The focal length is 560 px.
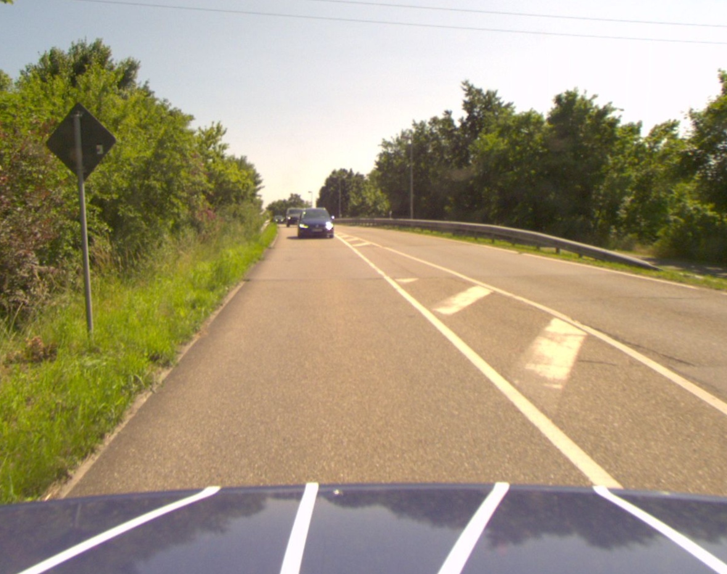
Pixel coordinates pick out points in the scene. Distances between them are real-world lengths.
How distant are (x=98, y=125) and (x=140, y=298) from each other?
173 inches

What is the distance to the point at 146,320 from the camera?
741 centimetres

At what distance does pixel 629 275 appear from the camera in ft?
43.0

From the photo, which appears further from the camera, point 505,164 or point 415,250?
point 505,164

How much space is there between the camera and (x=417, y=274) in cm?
1388

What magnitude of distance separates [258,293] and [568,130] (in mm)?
22487

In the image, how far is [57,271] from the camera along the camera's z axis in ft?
28.2

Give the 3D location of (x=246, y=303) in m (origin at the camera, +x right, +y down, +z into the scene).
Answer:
(-2.07, 0.26, 9.73)

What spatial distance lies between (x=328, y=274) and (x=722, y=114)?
43.9 ft

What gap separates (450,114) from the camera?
43.2m

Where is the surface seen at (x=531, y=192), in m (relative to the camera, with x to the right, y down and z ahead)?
(10.49, -6.13, 36.25)

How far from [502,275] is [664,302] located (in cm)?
404

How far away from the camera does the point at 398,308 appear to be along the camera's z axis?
30.6ft

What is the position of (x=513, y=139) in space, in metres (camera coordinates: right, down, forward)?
(8.12, -8.21, 30.94)

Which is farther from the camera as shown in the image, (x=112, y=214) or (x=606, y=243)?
(x=606, y=243)

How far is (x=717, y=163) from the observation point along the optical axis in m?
19.1

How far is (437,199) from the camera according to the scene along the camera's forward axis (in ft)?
161

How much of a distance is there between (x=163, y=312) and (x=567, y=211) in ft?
78.5

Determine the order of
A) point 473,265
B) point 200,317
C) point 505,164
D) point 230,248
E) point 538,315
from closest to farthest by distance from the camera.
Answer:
point 200,317, point 538,315, point 473,265, point 230,248, point 505,164

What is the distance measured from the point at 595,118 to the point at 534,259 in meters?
13.1

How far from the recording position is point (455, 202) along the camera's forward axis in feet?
145

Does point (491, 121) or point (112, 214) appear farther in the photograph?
point (491, 121)

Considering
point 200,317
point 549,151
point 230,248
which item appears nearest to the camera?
point 200,317
